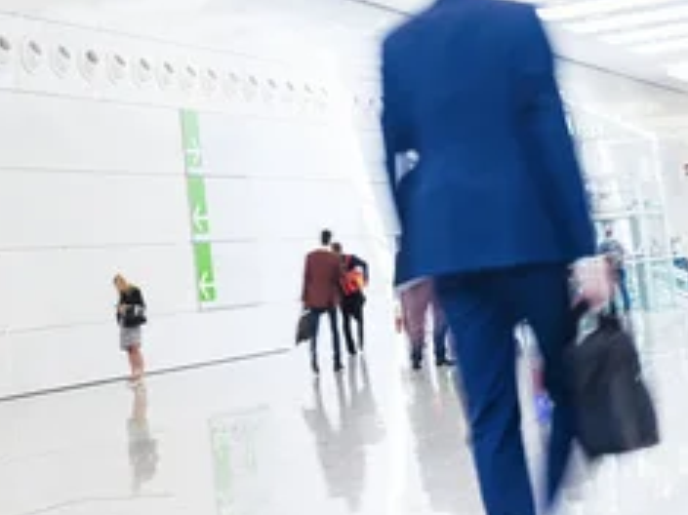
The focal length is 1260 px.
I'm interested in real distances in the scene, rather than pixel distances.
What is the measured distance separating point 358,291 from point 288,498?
11.2m

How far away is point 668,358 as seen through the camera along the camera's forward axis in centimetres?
1224

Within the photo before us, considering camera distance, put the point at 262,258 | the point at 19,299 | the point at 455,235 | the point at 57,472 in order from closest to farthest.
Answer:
the point at 455,235
the point at 57,472
the point at 19,299
the point at 262,258

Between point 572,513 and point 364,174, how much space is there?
18413 millimetres

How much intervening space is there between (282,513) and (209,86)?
14704 mm

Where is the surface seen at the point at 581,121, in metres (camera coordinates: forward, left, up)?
(30.58, -5.82, 3.34)

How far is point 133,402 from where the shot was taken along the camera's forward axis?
13379 millimetres

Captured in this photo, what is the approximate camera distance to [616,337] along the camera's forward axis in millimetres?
3448

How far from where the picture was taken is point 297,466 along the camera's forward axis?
6.92 m

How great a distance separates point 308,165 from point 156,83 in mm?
3895

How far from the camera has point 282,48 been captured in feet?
70.1

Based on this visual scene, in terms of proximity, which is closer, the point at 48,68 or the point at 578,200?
the point at 578,200

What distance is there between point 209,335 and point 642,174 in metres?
18.8

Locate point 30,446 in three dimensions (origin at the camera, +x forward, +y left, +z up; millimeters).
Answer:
(9614, 2353, -1420)

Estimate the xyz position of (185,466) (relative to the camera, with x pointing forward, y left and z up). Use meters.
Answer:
(7.34, 0.91, -1.21)

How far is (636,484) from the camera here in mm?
5371

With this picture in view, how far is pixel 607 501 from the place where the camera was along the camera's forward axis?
506cm

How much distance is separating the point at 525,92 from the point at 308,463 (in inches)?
156

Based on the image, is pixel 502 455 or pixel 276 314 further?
pixel 276 314

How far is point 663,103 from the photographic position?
3785cm

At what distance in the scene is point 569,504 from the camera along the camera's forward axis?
5.04 meters

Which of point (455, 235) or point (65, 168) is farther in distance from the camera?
point (65, 168)

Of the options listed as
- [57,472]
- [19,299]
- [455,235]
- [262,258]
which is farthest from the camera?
[262,258]
